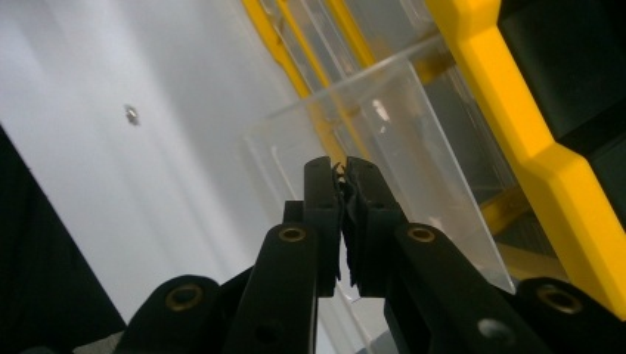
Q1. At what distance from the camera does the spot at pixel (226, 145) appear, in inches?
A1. 16.1 inches

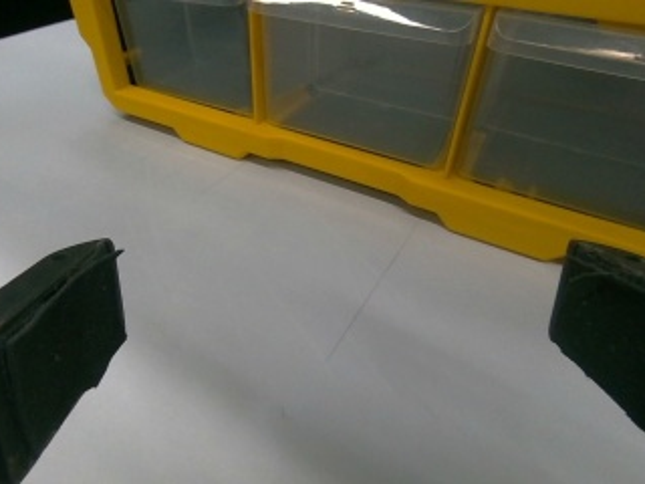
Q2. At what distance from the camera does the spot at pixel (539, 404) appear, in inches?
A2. 6.6 inches

